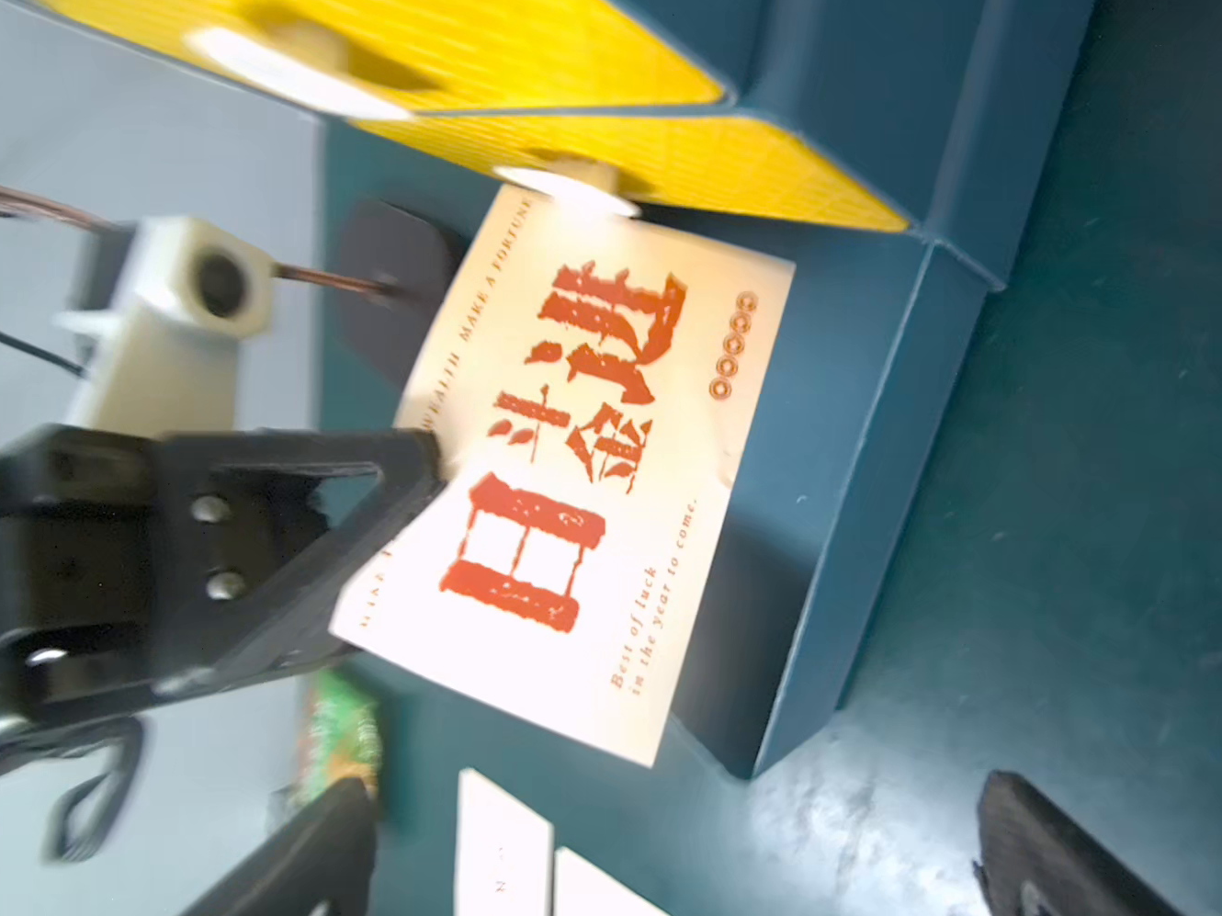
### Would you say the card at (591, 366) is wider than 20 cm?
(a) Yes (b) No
b

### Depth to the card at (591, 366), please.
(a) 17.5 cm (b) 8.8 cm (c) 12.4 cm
a

